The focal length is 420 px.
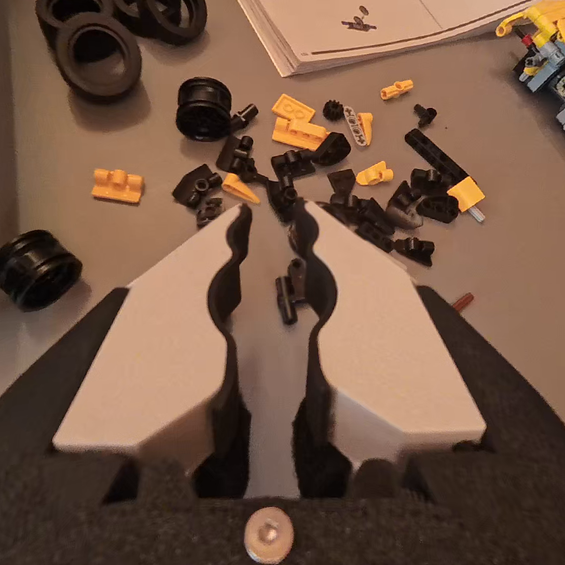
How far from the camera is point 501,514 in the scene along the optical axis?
0.06m

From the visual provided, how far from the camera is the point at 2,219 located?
0.20 meters

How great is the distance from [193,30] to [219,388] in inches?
9.97

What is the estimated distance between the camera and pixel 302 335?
21.4cm

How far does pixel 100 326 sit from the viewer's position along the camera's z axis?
0.278 ft

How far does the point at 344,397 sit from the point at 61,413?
1.82 inches

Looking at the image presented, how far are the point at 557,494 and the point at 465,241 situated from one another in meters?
0.21

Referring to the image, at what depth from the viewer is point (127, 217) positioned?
0.708 feet

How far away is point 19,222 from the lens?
204 mm

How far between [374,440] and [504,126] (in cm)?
29.7

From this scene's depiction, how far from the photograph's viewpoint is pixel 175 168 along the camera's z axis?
0.23m

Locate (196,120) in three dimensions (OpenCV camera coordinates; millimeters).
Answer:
(-48, -91, 225)

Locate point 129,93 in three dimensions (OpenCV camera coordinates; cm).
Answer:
(-9.2, -11.4, 23.9)

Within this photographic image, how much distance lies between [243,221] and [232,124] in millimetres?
139

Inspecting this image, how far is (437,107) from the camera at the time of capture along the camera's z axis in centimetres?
28.3

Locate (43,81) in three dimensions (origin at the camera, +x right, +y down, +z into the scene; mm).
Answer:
(-139, -118, 231)

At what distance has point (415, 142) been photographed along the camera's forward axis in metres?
0.26
